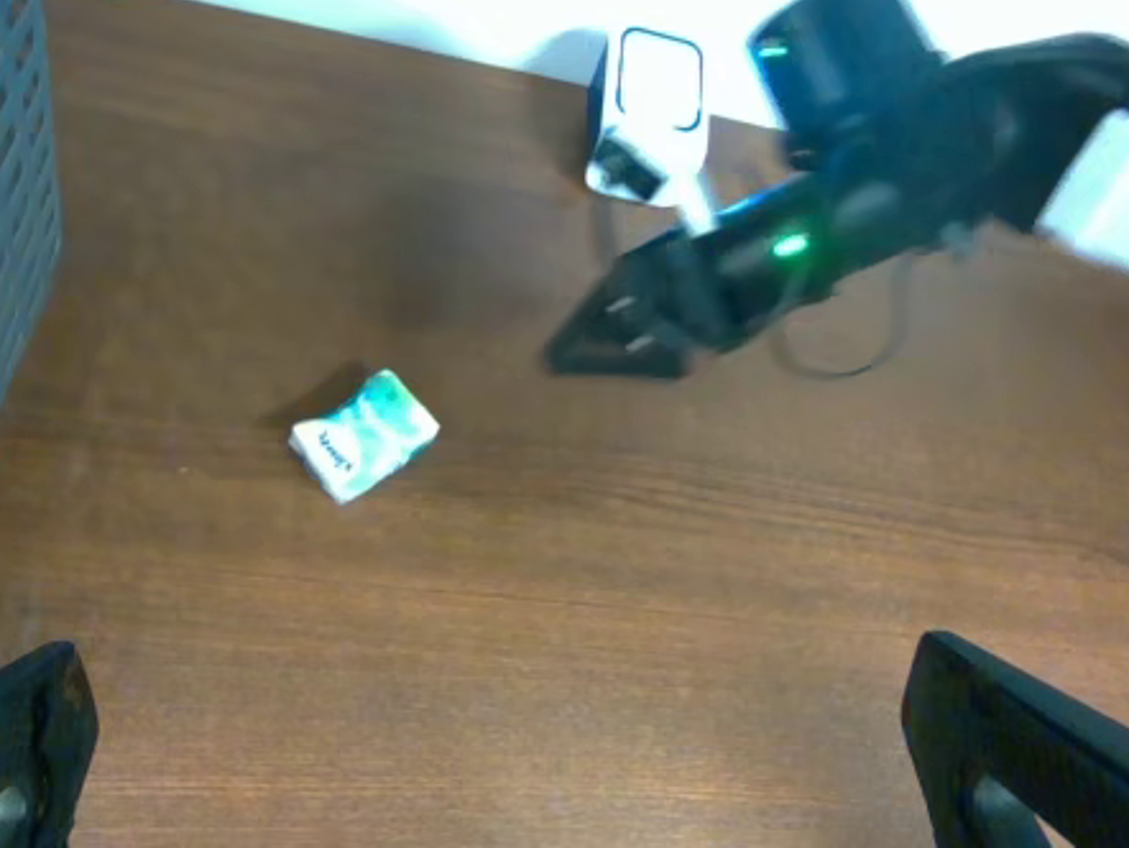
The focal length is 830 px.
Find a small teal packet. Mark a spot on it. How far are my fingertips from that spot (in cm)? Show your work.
Where the fingertips would meet: at (498, 683), depth ≈ 9.5 cm
Small teal packet: at (363, 440), depth ≈ 48.6 cm
Forward = object depth - fingertip depth = 48.6 - 9.5 = 39.1 cm
Right of the fingertips ≈ -8.2 cm
Down from the fingertips ≈ -0.4 cm
Straight-line distance = sqrt(forward^2 + right^2 + down^2) = sqrt(39.1^2 + (-8.2)^2 + (-0.4)^2) = 40.0 cm
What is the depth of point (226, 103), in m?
0.635
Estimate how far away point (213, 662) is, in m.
0.434
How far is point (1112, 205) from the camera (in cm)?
30.0
